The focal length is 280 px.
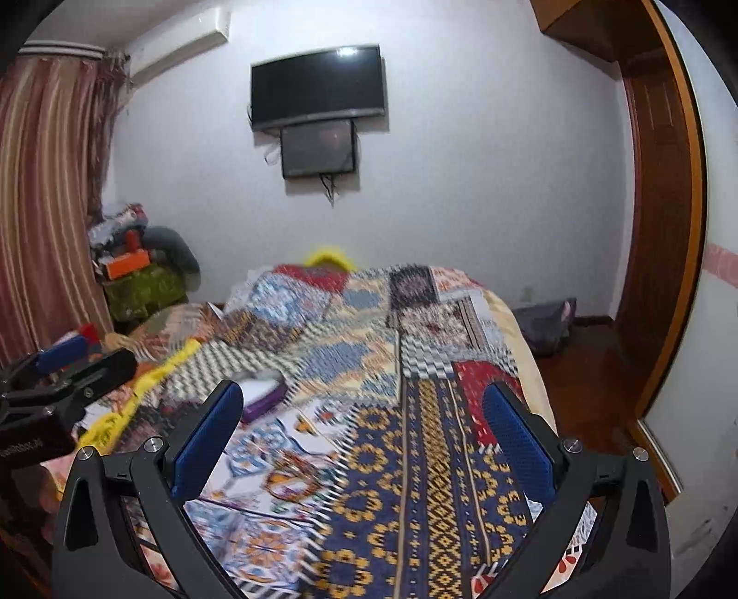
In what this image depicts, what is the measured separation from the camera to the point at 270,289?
2.539 feet

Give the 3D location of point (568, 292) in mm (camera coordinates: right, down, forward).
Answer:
(1402, -83, 1545)

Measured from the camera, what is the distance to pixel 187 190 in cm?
148.4

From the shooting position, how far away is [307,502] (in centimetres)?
20.1

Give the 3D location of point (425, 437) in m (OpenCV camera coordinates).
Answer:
(0.078, 0.158, 0.308)

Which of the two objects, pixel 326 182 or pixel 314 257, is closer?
pixel 326 182

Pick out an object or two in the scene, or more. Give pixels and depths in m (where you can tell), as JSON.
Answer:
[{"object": "box", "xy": [263, 396], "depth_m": 0.384}, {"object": "bangles", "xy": [293, 479]}]

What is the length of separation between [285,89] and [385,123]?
57.7 cm

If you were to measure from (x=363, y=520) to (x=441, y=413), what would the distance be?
203 mm

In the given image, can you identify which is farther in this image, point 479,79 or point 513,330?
point 479,79

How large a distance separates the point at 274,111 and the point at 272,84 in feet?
0.59

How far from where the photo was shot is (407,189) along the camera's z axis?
141.8cm

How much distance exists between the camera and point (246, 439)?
29.6 cm

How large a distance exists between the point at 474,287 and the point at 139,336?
53.01 inches

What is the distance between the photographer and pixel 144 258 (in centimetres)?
128.1

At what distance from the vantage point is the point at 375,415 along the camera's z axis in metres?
0.34

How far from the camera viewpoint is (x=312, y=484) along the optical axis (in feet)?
0.75

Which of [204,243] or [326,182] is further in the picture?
[204,243]
